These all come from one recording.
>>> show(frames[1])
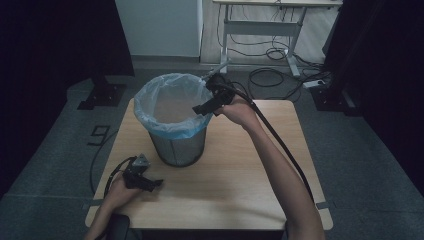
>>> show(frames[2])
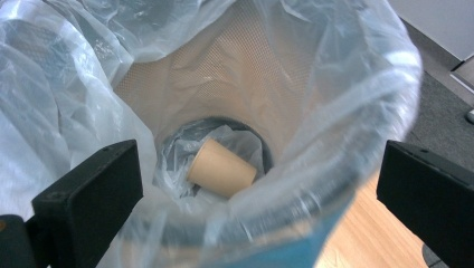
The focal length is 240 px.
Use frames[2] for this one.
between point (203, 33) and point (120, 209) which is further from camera Point (203, 33)
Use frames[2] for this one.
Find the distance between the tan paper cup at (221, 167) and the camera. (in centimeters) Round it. 35 cm
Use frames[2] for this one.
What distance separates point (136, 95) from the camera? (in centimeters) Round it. 30 cm
